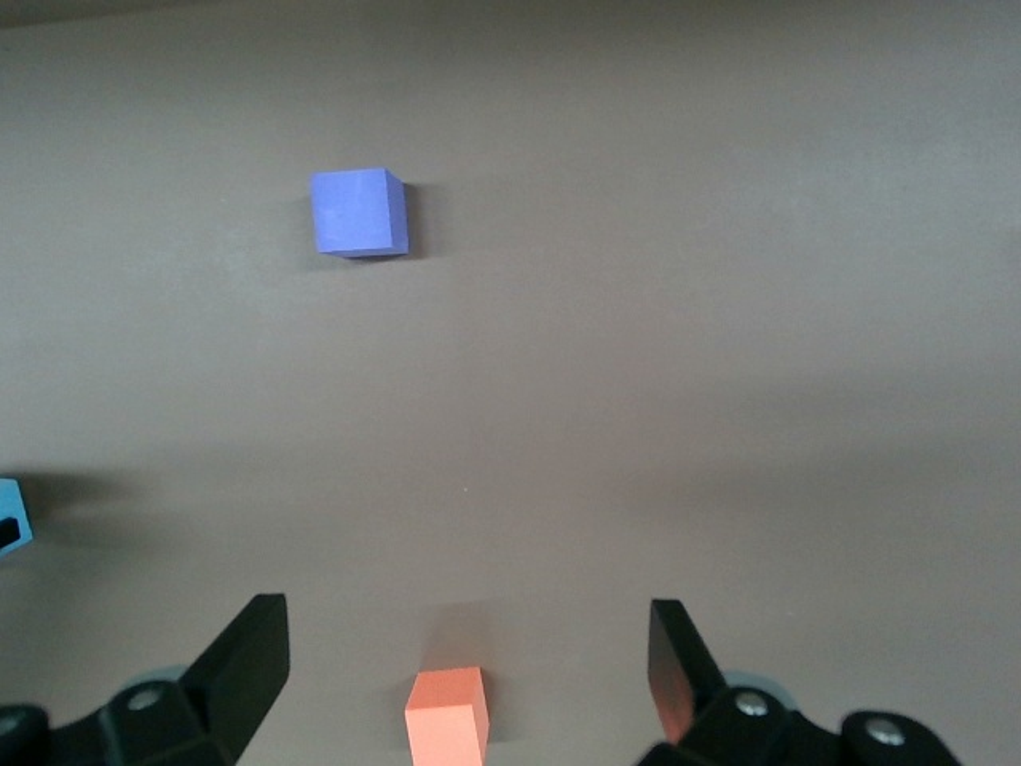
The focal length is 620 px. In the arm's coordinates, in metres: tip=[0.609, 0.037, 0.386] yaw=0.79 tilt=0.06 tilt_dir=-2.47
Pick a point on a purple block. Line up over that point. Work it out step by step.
Purple block: pixel (359, 213)
Spot straight below the gripper: (522, 405)
Gap right in the image: about -0.119 m
Gap up in the image: about 0.159 m
Image right, in the arm's axes = (cos(yaw), sin(yaw)) = (cos(0.79), sin(0.79)) = (0.704, 0.710)
Image up, in the arm's axes = (-sin(yaw), cos(yaw)) = (-0.710, 0.704)
Move = gap right * image right + gap up * image up = -0.119 * (0.704, 0.710) + 0.159 * (-0.710, 0.704) = (-0.197, 0.027) m
New position = tip + move = (0.609, 0.037) + (-0.197, 0.027) = (0.412, 0.064) m
Length of the move = sqrt((-0.197)^2 + 0.027^2) = 0.199 m
Lined up before moving (within 0.02 m)? 0.199 >= 0.02, so no
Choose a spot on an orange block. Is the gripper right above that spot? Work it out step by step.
Orange block: pixel (449, 720)
Spot straight below the gripper: (522, 405)
Gap right in the image: about -0.066 m
Gap up in the image: about -0.270 m
Image right, in the arm's axes = (cos(yaw), sin(yaw)) = (cos(0.79), sin(0.79)) = (0.704, 0.710)
Image up, in the arm's axes = (-sin(yaw), cos(yaw)) = (-0.710, 0.704)
Move = gap right * image right + gap up * image up = -0.066 * (0.704, 0.710) + (-0.270) * (-0.710, 0.704) = (0.145, -0.237) m
New position = tip + move = (0.609, 0.037) + (0.145, -0.237) = (0.754, -0.200) m
Length of the move = sqrt(0.145^2 + (-0.237)^2) = 0.278 m
Lined up (within 0.02 m)? 0.278 >= 0.02, so no
